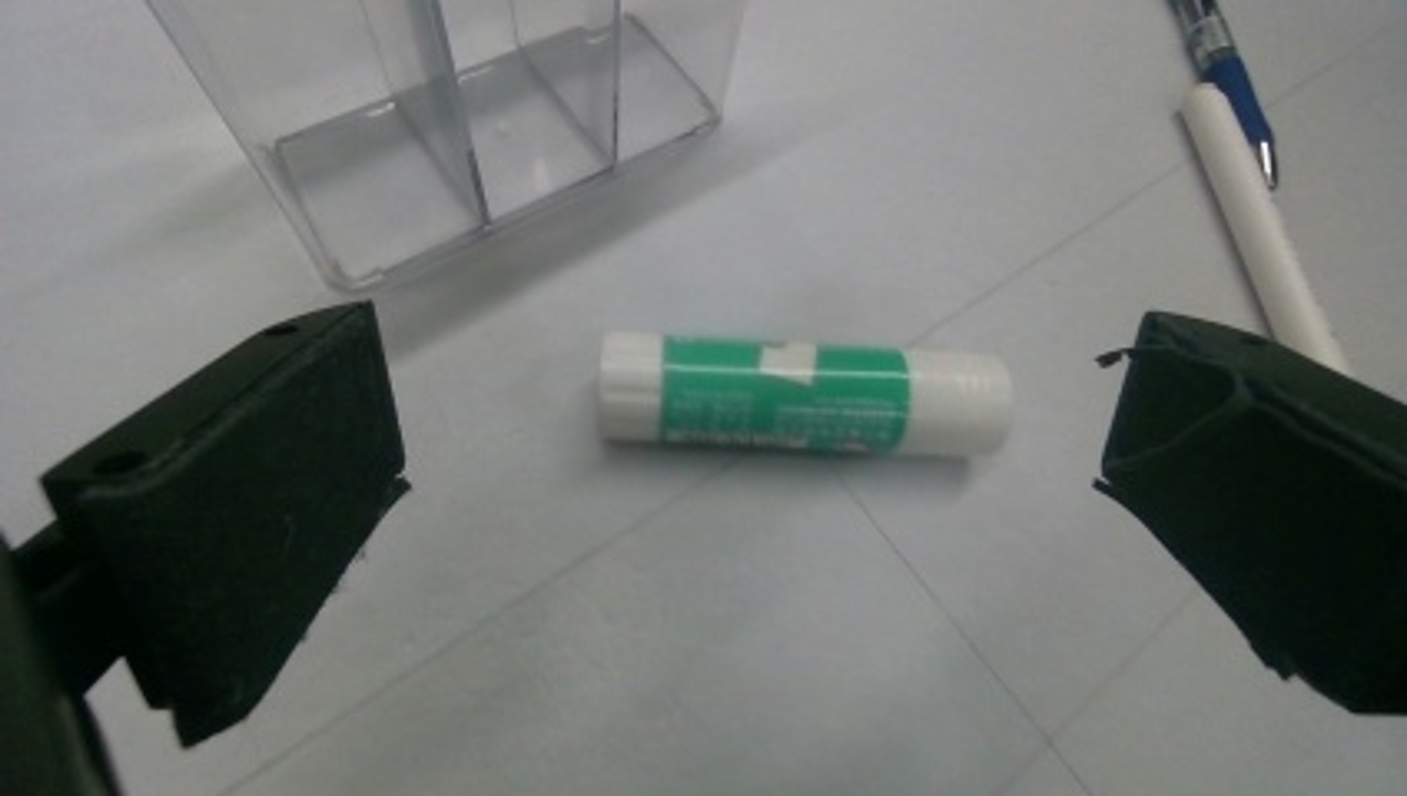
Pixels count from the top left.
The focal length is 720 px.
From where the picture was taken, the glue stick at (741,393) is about 15.8 cm away.
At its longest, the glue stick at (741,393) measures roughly 9.3 cm.
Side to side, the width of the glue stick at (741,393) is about 2.3 cm.
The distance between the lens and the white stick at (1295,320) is 20.8 cm.
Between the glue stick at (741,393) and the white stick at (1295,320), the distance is 17.4 cm.
